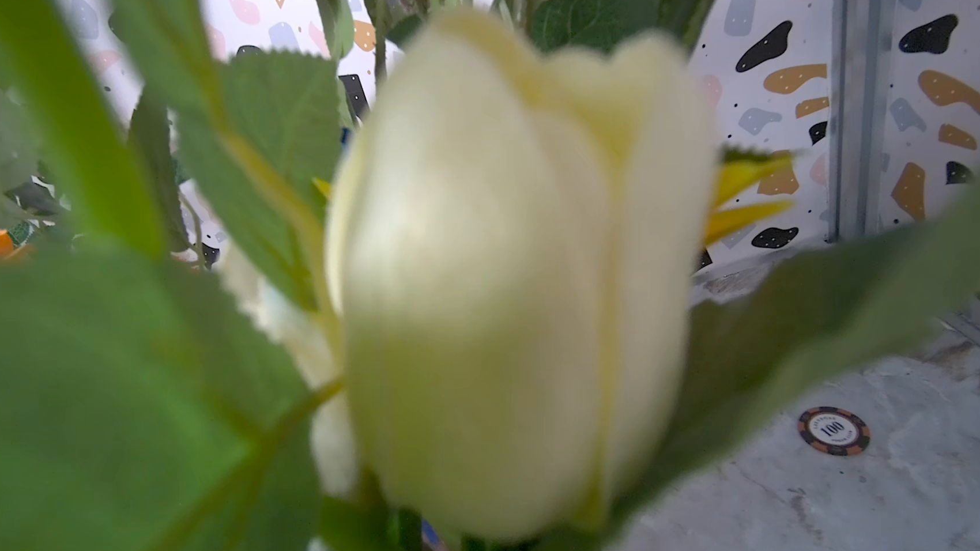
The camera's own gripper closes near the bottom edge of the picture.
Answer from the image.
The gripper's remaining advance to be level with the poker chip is 16.0 cm.
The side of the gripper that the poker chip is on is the right.
